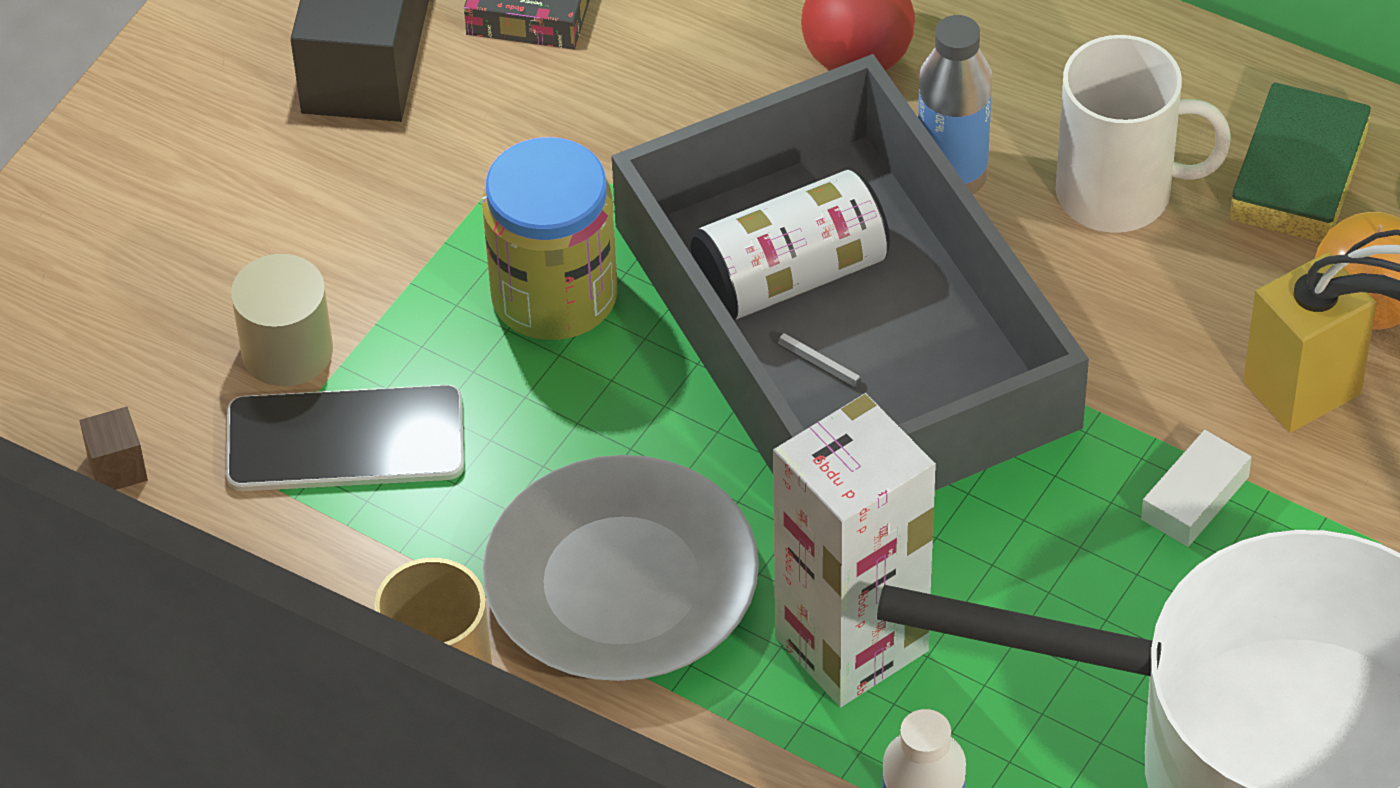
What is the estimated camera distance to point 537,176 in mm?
2805

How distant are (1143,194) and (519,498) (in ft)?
1.586

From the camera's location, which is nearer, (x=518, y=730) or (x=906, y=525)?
(x=518, y=730)

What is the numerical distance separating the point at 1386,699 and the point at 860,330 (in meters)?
0.444

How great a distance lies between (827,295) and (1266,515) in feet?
1.112

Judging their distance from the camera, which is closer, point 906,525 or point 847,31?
point 906,525

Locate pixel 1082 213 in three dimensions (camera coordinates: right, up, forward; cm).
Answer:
(26.3, 12.4, 291.8)

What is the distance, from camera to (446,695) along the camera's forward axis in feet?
6.760

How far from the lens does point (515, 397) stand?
2845 mm

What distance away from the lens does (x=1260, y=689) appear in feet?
8.811

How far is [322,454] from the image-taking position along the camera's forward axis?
2.809m

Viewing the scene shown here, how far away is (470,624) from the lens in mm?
2667

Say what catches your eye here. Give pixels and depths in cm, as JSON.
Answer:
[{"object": "mug", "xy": [1125, 133], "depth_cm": 284.0}, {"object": "block", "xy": [1196, 488], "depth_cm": 275.9}]

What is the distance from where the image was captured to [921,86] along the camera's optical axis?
2876 mm

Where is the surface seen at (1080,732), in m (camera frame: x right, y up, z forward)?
(0.239, -0.213, 2.674)

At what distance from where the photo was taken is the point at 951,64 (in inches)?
112.17

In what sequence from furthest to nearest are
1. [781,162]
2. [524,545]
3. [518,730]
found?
[781,162], [524,545], [518,730]
